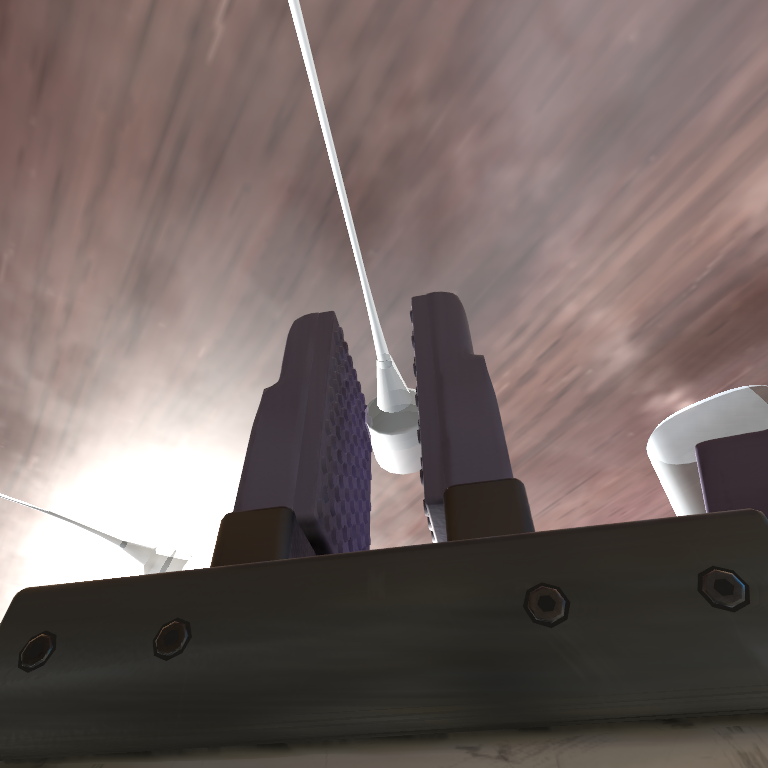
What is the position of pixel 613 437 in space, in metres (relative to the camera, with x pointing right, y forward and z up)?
(0.084, 0.203, -0.020)

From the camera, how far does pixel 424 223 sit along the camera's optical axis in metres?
0.146

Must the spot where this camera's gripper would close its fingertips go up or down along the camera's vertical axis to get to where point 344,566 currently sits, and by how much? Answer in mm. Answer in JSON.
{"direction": "down", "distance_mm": 27}

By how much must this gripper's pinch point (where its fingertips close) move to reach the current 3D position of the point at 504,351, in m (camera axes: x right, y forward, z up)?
(0.037, 0.044, 0.006)

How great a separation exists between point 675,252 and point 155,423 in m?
0.176

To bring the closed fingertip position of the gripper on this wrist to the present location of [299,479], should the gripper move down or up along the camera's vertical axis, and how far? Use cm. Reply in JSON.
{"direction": "down", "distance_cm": 1.9}

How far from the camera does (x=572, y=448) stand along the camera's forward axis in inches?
8.15

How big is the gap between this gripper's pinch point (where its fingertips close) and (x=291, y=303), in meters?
0.047

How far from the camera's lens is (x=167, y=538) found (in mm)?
248

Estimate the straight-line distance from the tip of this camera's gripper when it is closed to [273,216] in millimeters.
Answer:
52

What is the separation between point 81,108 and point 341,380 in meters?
0.089

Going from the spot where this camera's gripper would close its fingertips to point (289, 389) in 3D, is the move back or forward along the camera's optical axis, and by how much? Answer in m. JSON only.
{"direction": "back", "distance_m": 0.029}

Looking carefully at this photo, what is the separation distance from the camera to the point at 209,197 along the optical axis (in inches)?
5.57

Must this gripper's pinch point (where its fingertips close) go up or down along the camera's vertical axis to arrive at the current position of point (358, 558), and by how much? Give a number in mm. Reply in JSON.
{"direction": "down", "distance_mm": 26}

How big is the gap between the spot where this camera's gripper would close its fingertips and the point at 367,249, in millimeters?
39

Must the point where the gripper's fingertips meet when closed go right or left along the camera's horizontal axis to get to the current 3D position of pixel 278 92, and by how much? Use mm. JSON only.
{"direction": "left", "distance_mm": 25}

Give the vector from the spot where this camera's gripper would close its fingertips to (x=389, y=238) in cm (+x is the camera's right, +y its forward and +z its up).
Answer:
(0.0, 1.8, 3.5)

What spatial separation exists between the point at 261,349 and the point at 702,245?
0.131 metres

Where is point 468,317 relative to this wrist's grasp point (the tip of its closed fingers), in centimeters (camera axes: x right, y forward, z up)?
(2.4, 3.5, 1.6)

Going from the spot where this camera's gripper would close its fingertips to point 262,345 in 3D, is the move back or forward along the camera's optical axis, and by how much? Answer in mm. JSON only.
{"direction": "forward", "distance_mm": 43}
